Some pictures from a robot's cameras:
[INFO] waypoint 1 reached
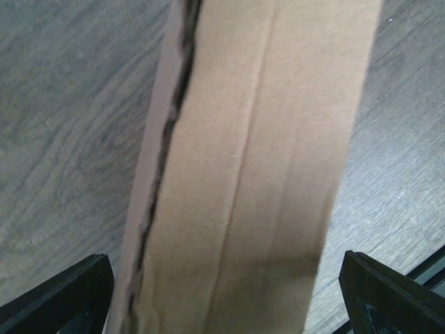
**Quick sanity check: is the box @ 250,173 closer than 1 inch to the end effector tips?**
No

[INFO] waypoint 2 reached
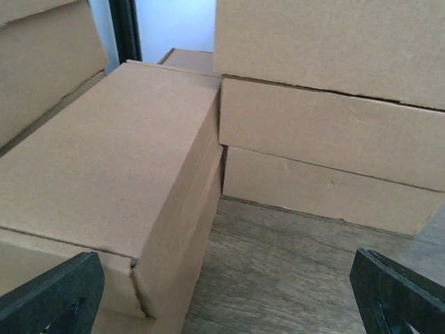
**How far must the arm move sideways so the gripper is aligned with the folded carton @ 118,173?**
2.1 inches to the left

